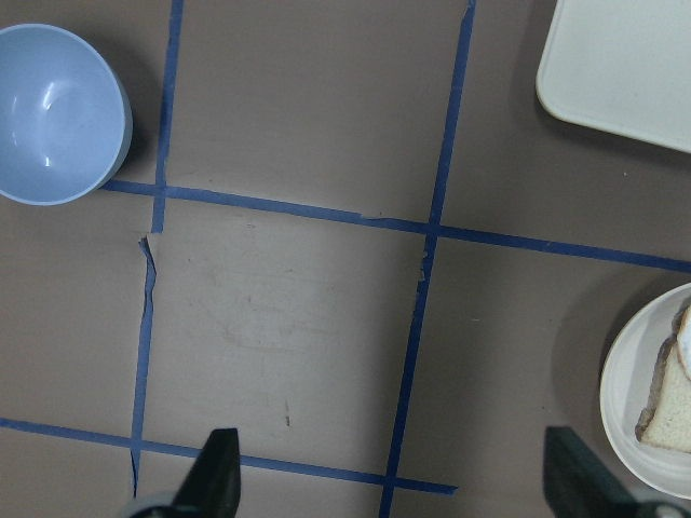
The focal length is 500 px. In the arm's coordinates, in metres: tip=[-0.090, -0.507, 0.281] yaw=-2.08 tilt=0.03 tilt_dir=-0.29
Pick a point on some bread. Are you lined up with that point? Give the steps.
Bread: pixel (663, 426)
Going straight down, the gripper lands at: (367, 298)
Offset right in the image ≈ 0.256 m
Offset up in the image ≈ -0.116 m
Image right, in the arm's axes = (cos(yaw), sin(yaw)) = (cos(-2.08), sin(-2.08)) = (-0.487, -0.873)
Image up, in the arm's axes = (-sin(yaw), cos(yaw)) = (0.873, -0.487)
Move = offset right × image right + offset up × image up = 0.256 × (-0.487, -0.873) + (-0.116) × (0.873, -0.487) = (-0.226, -0.167) m
Goal = tip + move = (-0.090, -0.507) + (-0.226, -0.167) = (-0.316, -0.674) m
Distance to move = √((-0.226)² + (-0.167)²) = 0.281 m
Lined up (within 0.02 m)? 0.281 ≥ 0.02, so no
